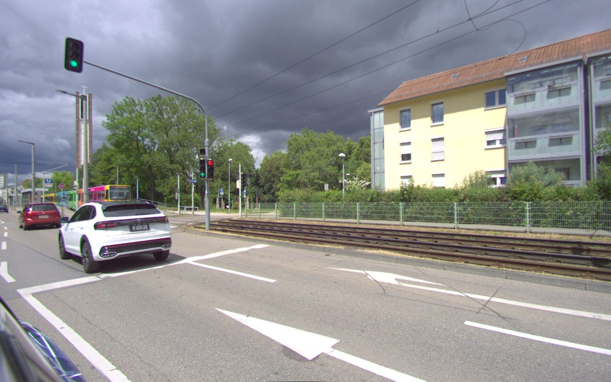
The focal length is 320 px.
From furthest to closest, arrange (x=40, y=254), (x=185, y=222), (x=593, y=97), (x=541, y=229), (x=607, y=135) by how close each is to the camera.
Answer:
1. (x=593, y=97)
2. (x=607, y=135)
3. (x=541, y=229)
4. (x=40, y=254)
5. (x=185, y=222)

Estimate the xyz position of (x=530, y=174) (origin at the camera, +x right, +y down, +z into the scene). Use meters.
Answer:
(11.38, -0.72, 15.77)

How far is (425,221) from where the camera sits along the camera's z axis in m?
16.6

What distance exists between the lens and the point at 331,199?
21257 millimetres

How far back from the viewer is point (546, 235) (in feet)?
35.2

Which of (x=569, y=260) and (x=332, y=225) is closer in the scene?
(x=569, y=260)

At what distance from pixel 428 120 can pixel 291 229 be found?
48.6ft

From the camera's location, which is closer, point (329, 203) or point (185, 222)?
point (185, 222)

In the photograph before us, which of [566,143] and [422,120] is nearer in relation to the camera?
[566,143]

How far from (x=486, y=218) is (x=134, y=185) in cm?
4740

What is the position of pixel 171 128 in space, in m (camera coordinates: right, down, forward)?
(-19.07, -8.78, 46.81)

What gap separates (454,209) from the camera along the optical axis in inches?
613

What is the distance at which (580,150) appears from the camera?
55.3 ft

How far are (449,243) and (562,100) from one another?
13.5 metres

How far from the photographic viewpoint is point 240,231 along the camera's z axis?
52.3 ft

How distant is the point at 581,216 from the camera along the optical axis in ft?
39.8

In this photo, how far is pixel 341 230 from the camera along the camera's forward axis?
547 inches

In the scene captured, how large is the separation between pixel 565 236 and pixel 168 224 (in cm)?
1201

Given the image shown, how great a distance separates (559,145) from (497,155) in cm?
381

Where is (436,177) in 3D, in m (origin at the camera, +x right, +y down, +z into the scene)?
(10.20, -0.94, 23.84)

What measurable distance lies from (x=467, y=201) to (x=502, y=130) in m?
9.34

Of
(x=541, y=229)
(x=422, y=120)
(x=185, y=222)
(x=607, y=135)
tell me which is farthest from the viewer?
(x=422, y=120)

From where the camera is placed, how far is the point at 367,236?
1330 cm
